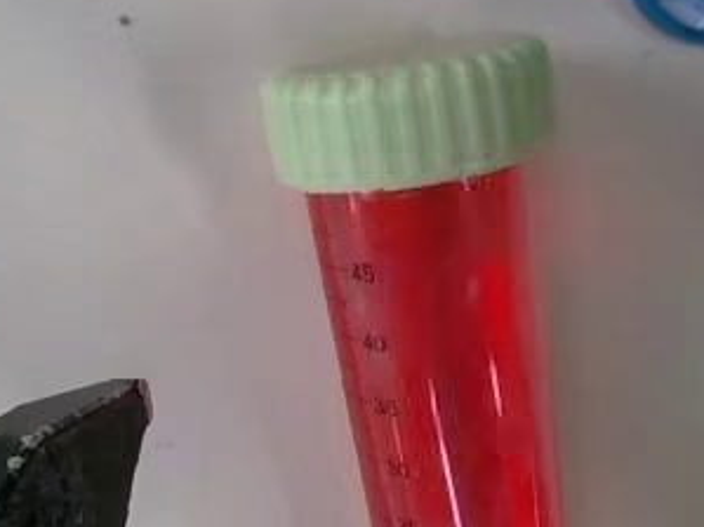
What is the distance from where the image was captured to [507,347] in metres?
0.117

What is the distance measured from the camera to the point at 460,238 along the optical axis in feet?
0.359

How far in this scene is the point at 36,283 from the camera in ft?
0.405

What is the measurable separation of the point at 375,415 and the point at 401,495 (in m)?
0.012

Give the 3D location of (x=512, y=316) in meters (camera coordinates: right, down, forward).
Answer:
(0.020, 0.007, 0.117)

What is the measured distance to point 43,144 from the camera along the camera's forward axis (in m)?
0.120

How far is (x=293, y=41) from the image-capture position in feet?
0.397

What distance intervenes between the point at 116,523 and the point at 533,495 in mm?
59

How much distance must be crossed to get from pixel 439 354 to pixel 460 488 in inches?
0.75

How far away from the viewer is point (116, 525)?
3.54 inches

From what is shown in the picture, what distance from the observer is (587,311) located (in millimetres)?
136

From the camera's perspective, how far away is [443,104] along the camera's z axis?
0.105 meters

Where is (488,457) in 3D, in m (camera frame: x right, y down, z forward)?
(0.018, 0.025, 0.118)

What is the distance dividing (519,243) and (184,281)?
0.044 meters

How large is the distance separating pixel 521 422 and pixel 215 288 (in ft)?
0.146

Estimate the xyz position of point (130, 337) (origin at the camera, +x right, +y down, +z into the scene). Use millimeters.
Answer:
(-30, 10, 126)

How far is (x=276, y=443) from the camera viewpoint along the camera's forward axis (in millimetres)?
133
